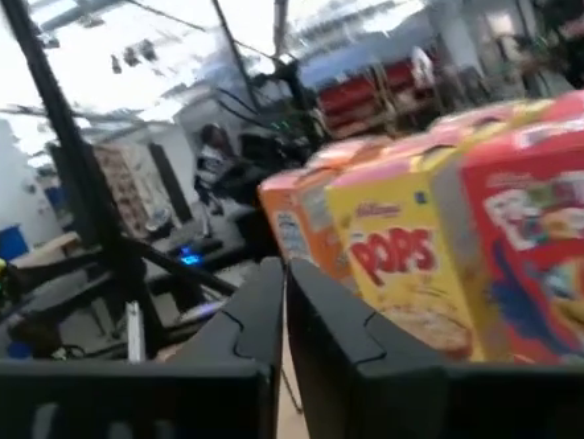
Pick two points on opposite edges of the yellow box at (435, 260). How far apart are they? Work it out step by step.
Physical size ~ 8.3 cm
Edges: (355, 280), (480, 250)
Size in pixels = sqrt((480 - 355)**2 + (280 - 250)**2) = 129 px
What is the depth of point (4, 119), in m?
3.847
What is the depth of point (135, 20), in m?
3.530
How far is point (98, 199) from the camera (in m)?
0.808
